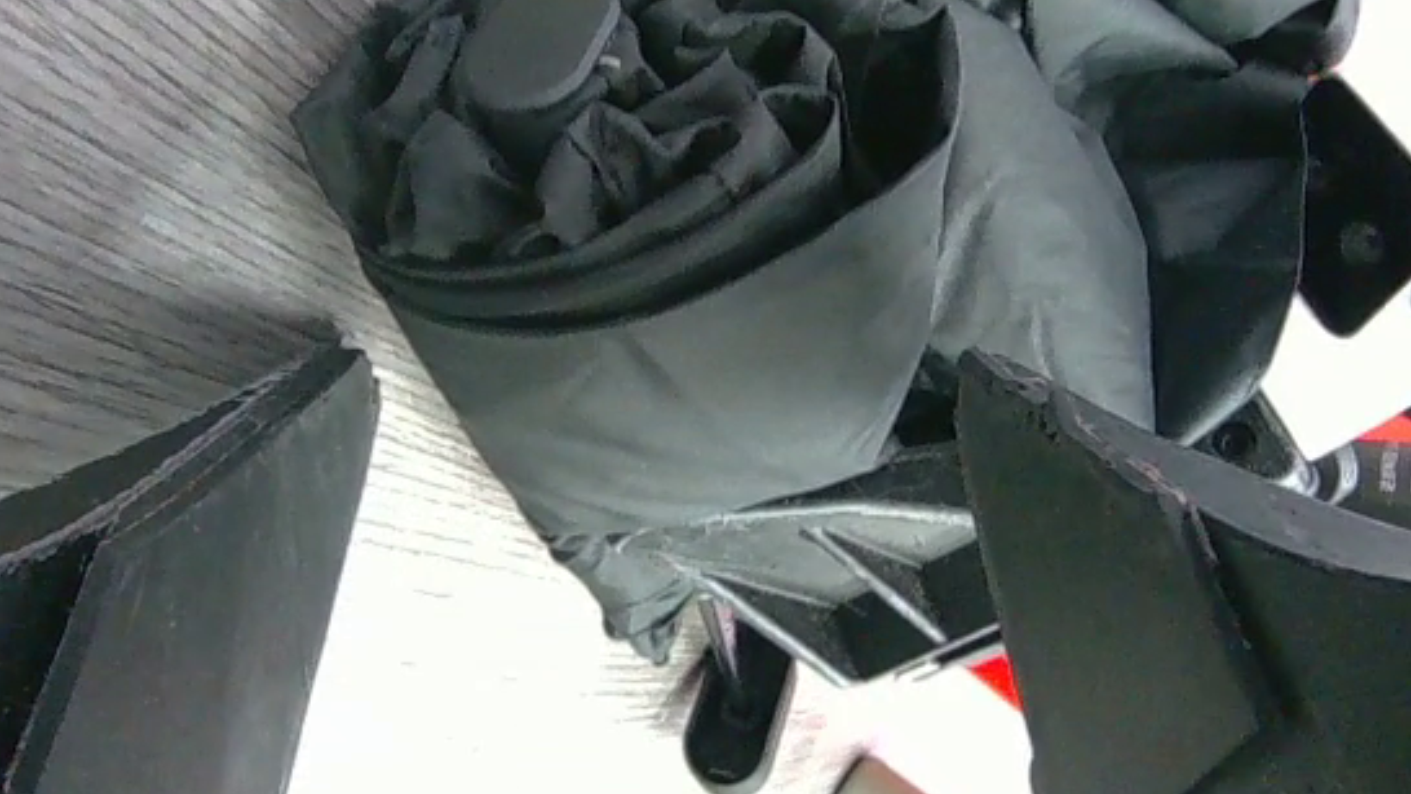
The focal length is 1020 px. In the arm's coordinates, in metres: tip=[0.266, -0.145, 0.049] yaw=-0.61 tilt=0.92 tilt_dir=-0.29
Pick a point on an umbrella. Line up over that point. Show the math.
Umbrella: at (936, 58)
Spot straight below the gripper: (482, 276)
Error right in the picture ≈ 0.037 m
Error up in the picture ≈ 0.043 m
Picture right, in the arm's axes = (cos(yaw), sin(yaw)) = (cos(-0.61), sin(-0.61)) = (0.820, -0.573)
Picture up, in the arm's axes = (-sin(yaw), cos(yaw)) = (0.573, 0.820)
Move = error right × picture right + error up × picture up = 0.037 × (0.820, -0.573) + 0.043 × (0.573, 0.820) = (0.055, 0.014) m
Target = tip + move = (0.266, -0.145) + (0.055, 0.014) = (0.321, -0.131) m
Distance to move = √(0.055² + 0.014²) = 0.057 m
Lined up already (within 0.02 m)? 0.057 ≥ 0.02, so no
